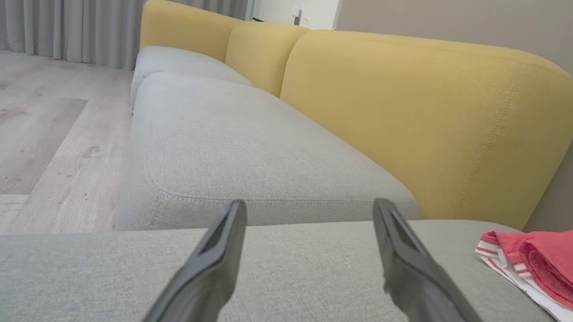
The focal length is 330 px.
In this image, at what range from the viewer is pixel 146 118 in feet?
2.617

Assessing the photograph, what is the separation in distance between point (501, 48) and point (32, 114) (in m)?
1.875

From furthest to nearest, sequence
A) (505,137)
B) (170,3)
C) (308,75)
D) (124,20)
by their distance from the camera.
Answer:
(124,20) > (170,3) > (308,75) > (505,137)

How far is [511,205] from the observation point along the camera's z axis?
26.88 inches

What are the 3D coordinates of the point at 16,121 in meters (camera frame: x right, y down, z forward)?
(-1.169, -0.171, 1.447)

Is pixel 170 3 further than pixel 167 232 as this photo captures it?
Yes

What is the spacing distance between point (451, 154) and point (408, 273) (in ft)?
2.235

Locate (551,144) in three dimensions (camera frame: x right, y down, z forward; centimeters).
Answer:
(56.8, -3.8, 65.2)

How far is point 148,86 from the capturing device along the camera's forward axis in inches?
45.20

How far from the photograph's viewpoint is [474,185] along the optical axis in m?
0.645

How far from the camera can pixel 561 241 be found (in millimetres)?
324

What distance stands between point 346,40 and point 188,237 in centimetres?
102.3

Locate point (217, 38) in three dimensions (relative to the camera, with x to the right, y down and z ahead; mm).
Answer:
(-514, -927, 2536)

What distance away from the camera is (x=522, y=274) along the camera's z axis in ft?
1.058

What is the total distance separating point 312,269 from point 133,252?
0.506 feet

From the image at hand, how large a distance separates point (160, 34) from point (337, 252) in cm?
255.7

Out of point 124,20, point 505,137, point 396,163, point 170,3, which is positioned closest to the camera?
point 505,137

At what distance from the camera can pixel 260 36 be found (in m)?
1.886

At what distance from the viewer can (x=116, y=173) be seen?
1.177 metres

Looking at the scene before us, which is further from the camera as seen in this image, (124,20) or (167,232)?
(124,20)

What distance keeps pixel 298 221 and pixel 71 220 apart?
69.7cm

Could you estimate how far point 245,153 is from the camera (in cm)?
59.8

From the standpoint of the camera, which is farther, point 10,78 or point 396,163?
point 10,78
